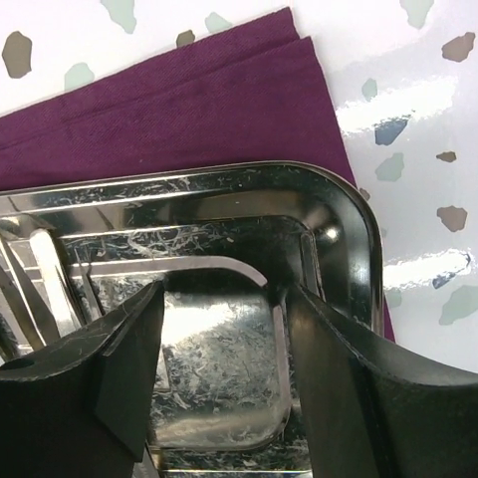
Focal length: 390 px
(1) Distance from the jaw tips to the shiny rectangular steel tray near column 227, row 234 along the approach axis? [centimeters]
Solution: 1.5 centimeters
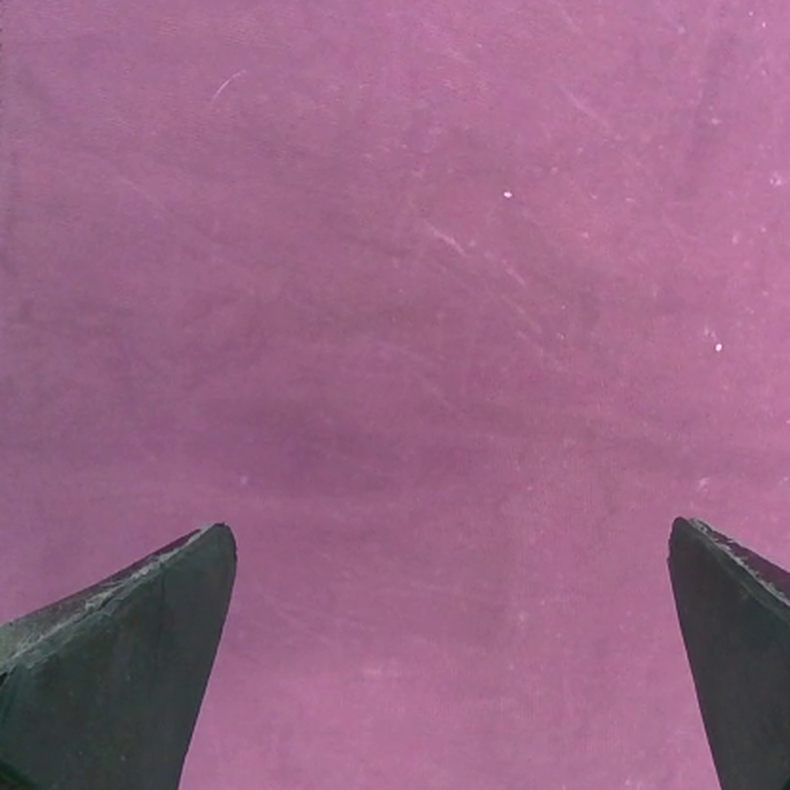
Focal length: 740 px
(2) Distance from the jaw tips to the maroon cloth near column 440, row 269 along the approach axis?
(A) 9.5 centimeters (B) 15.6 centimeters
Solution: A
